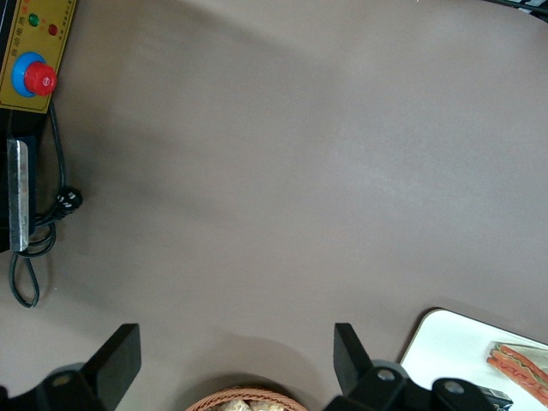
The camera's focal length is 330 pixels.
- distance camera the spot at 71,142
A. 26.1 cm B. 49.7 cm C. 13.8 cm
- B
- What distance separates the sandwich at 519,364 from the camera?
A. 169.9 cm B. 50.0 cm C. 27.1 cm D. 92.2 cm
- B
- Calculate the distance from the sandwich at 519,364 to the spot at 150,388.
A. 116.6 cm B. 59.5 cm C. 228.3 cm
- B
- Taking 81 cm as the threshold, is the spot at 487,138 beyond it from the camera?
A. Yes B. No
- B
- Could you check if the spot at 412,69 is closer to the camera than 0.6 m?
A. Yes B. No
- A
